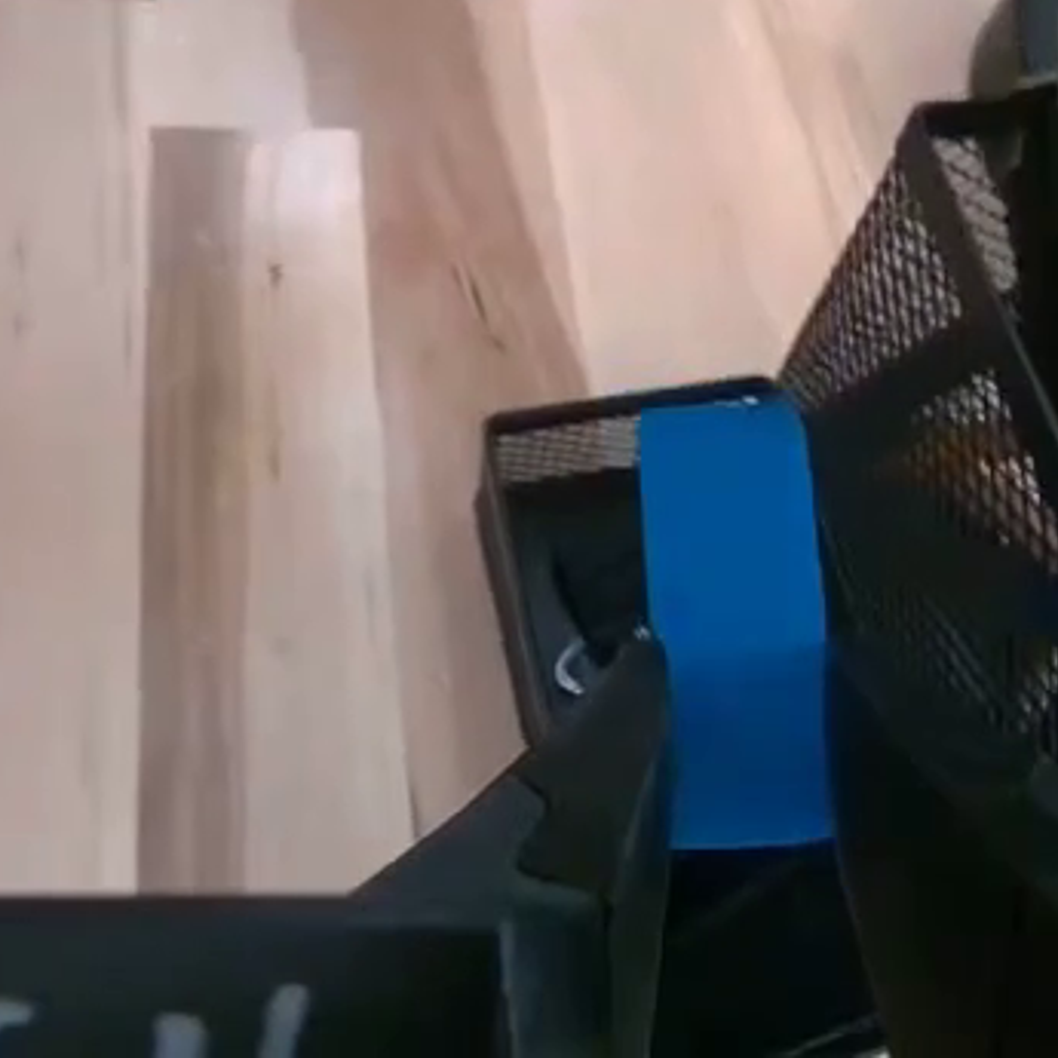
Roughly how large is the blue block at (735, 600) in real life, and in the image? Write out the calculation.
Actual span: about 4.7 cm
Edges: (719, 407), (756, 844)
Span in the image = sqrt((756 - 719)^2 + (844 - 407)^2) = 439 px
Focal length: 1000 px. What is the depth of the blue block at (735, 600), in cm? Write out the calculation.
Depth = focal length * actual span / span in the image = 1000 * 4.7 / 439 = 10.7 cm
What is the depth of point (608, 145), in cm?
23.9
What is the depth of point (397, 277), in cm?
21.4
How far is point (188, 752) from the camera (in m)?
0.169
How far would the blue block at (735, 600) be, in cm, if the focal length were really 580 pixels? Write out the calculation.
Depth = focal length * actual span / span in the image = 580 * 4.7 / 439 = 6.2 cm
